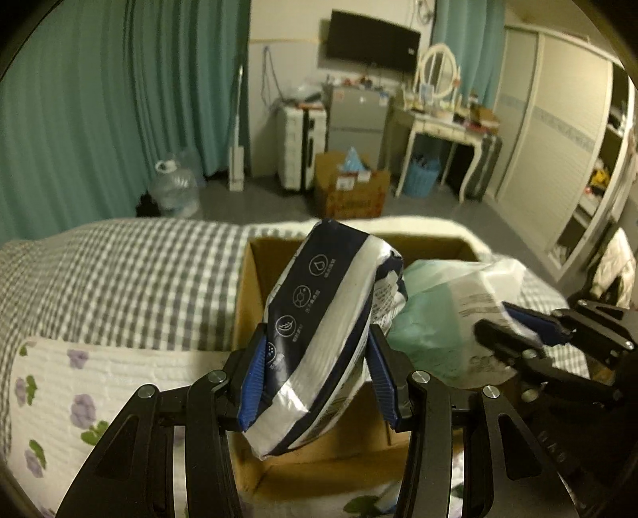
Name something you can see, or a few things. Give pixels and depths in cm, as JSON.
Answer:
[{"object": "grey cabinet", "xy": [355, 116], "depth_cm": 137.9}]

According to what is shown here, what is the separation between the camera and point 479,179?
1.794m

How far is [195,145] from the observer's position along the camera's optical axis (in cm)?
165.3

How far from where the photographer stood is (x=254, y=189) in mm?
1795

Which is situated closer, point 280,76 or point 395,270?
point 395,270

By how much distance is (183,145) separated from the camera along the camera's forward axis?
1.608 meters

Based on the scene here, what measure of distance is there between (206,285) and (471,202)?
2.421 m

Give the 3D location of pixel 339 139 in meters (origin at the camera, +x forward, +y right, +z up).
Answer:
(1.479, 0.158, 0.854)

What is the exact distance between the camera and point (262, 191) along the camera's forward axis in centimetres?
178.3

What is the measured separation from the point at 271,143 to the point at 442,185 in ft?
5.424

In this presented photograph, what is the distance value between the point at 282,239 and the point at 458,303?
13.8 cm

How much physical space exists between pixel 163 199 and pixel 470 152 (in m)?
2.378

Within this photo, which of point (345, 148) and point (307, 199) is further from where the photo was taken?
point (307, 199)

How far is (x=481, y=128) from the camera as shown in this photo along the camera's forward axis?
4.701 feet

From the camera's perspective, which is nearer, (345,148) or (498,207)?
(345,148)

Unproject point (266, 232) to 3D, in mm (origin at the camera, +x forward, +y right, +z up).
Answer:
(358, -74, 52)

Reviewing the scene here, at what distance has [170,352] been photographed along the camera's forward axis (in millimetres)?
218

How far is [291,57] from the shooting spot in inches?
50.47
